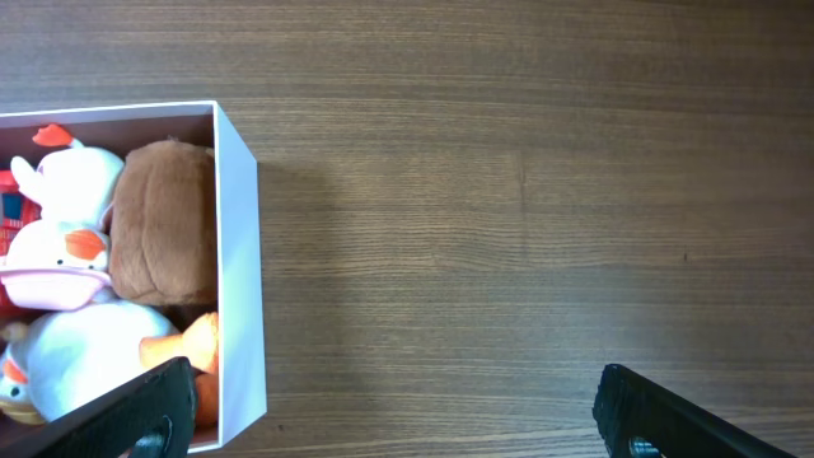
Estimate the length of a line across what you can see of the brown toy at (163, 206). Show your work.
Real size ≈ 9.7 cm
Endpoints: (163, 141), (163, 304)
Apparent size = 304 - 141 = 163 px
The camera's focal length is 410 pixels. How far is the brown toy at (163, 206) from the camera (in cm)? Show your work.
Distance = focal length * real size / apparent size = 410 * 9.7 / 163 = 24.4 cm
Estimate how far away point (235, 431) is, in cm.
21.5
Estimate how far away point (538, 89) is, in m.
0.37
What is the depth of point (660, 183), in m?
0.35
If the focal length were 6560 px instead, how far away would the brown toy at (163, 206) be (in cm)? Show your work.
Distance = focal length * real size / apparent size = 6560 * 9.7 / 163 = 390.4 cm
